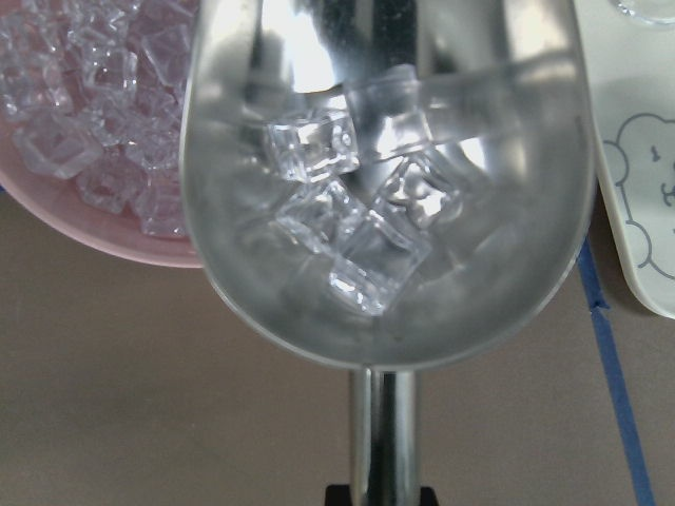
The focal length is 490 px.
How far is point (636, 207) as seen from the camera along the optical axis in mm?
289

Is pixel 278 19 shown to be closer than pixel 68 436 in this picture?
Yes

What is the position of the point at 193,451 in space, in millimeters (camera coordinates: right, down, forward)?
(-77, 106, 258)

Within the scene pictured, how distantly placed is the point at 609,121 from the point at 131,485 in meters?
0.341

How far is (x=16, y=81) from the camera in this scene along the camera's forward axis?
0.201 m

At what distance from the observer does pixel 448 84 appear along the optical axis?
0.486 ft

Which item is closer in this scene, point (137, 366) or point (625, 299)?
point (137, 366)

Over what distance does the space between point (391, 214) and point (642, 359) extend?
0.745 ft

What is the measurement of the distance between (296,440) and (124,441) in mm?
90

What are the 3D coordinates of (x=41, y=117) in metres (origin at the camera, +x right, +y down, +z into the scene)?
(-0.126, -0.057, 0.206)

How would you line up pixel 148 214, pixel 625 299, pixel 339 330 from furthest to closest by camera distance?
pixel 625 299 > pixel 148 214 > pixel 339 330

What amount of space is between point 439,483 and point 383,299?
0.606ft

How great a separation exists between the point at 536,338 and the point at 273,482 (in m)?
0.165

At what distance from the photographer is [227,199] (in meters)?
0.131

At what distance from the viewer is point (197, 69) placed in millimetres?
140

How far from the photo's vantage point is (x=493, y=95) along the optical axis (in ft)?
0.477

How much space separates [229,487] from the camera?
25.7 centimetres

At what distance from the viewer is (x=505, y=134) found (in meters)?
0.140

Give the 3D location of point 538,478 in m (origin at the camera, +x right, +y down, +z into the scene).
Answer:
(0.110, 0.125, 0.267)

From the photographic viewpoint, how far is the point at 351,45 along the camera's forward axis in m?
0.145

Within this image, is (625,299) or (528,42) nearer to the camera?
(528,42)

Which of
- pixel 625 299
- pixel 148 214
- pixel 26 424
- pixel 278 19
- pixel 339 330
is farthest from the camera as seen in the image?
pixel 625 299

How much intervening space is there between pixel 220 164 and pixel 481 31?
0.293 ft
